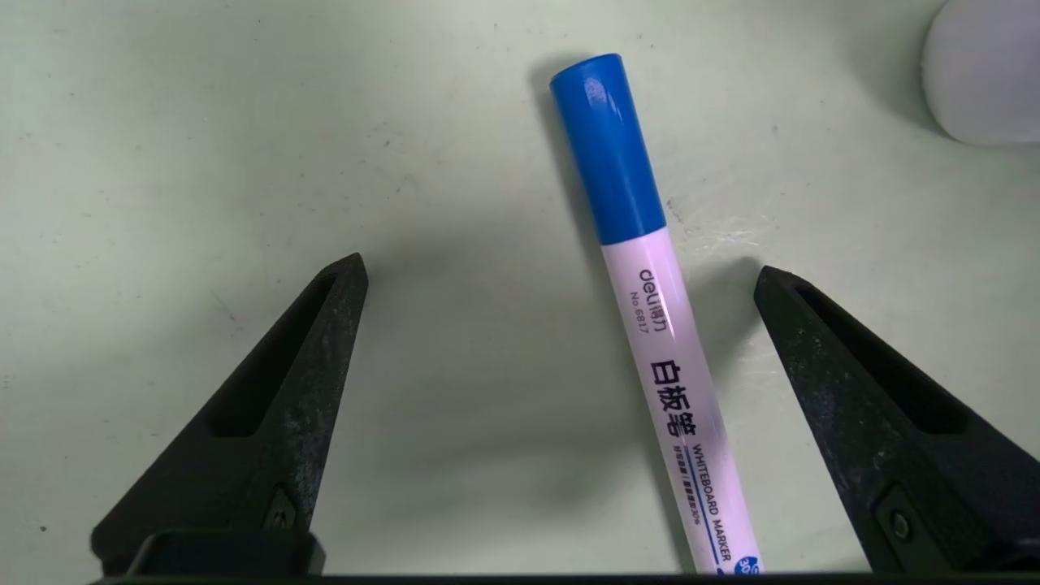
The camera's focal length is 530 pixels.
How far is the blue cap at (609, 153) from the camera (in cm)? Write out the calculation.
True span ~ 3.8 cm
Endpoints: (582, 62), (635, 237)
Span in pixels = sqrt((635 - 582)**2 + (237 - 62)**2) = 183 px
Distance from the camera = focal length * true span / span in pixels = 530 * 3.8 / 183 = 11.0 cm
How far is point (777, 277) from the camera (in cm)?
11.2
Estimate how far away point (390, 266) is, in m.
0.127
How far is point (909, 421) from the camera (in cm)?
7.6
